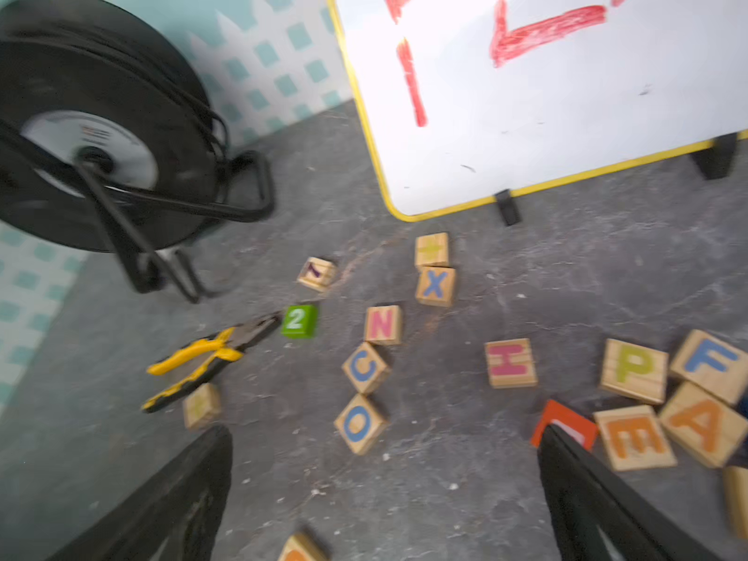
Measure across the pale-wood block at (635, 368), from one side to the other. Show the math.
Physical size ≈ 3.1 cm
Edges: (628, 396), (641, 346)
Size in the image = √((641 − 628)² + (396 − 346)²) = 52 px
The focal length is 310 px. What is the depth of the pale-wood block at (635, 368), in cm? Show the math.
Distance from the camera = focal length × physical size / size in the image = 310 × 3.1 / 52 = 18.5 cm
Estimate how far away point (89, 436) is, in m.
0.380
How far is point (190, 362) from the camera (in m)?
0.369
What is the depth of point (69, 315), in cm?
53.5
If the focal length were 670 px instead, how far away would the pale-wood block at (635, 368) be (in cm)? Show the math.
Distance from the camera = focal length × physical size / size in the image = 670 × 3.1 / 52 = 39.9 cm
